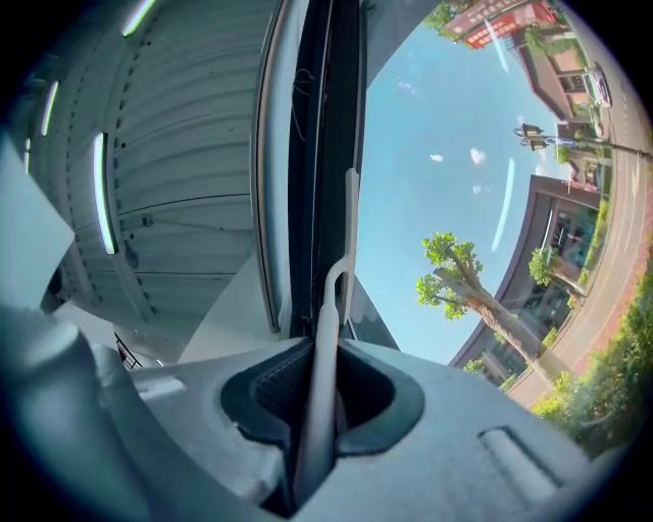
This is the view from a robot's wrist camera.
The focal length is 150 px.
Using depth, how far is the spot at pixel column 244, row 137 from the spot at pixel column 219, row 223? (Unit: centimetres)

70.0 centimeters

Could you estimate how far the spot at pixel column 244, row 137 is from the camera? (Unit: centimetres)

85.8 centimeters

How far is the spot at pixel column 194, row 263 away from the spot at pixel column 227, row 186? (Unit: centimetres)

78.4 centimeters

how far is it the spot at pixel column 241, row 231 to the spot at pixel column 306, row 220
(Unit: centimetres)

117.7 centimeters

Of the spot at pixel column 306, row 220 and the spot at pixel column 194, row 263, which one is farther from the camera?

The spot at pixel column 194, row 263

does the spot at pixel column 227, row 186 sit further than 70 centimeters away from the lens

Yes

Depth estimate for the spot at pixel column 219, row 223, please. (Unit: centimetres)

108.7 centimeters

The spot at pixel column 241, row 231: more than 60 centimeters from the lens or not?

Yes

